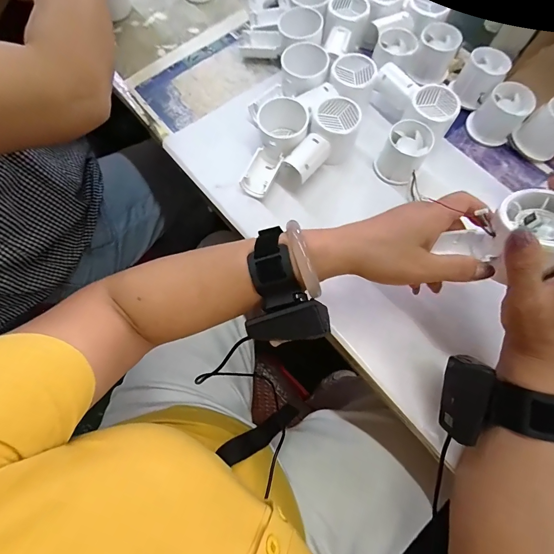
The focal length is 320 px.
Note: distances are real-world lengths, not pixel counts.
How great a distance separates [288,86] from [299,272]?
287 millimetres

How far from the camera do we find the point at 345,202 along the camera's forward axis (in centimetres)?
38.1

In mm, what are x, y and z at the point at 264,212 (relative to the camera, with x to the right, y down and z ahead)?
(-15, -79, 384)

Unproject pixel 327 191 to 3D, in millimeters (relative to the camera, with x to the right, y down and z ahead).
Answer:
(62, -104, 384)

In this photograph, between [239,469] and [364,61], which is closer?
[239,469]

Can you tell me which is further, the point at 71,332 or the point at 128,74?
the point at 128,74

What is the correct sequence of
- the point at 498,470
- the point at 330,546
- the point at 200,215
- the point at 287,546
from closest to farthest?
the point at 287,546 → the point at 498,470 → the point at 330,546 → the point at 200,215

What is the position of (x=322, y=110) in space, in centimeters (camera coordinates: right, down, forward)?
(5.4, -19.7, 37.2)

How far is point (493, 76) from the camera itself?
1.289ft

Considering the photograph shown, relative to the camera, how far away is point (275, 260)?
0.835 ft

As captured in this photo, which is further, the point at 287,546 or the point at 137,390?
the point at 137,390

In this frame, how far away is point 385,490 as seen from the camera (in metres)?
0.376

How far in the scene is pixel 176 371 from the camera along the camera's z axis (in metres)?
0.502

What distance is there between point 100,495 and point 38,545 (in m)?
0.036

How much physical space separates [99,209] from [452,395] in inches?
23.39

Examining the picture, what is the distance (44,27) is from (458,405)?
1.675 feet

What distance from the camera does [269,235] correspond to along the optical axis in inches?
10.81

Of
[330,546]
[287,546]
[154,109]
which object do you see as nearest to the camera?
[287,546]

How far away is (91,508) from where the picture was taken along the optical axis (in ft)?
0.537

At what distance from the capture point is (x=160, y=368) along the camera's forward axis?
0.502 metres

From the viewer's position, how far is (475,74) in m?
0.397

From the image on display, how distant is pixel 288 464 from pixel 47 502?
1.168 feet

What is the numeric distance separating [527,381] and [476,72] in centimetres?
37.3
